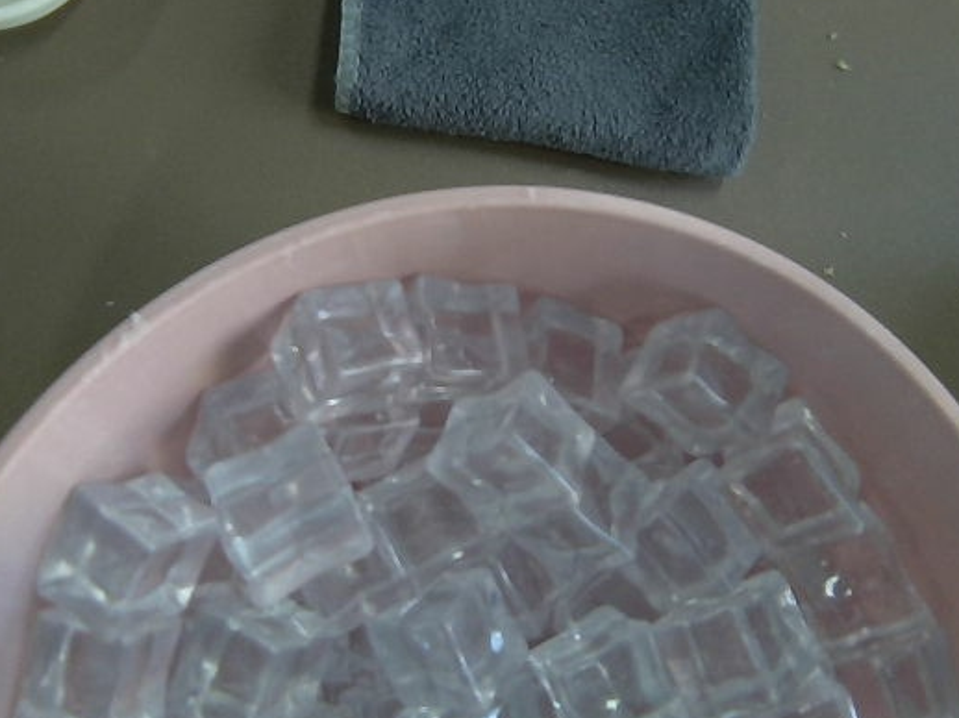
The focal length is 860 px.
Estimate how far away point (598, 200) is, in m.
0.166
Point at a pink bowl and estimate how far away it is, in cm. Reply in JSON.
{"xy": [626, 259], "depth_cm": 17.5}
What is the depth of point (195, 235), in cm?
23.4
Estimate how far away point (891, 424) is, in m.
0.169
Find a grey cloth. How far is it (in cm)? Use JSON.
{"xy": [552, 10], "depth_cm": 25.0}
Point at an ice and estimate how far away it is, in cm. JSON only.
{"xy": [128, 548], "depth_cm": 16.3}
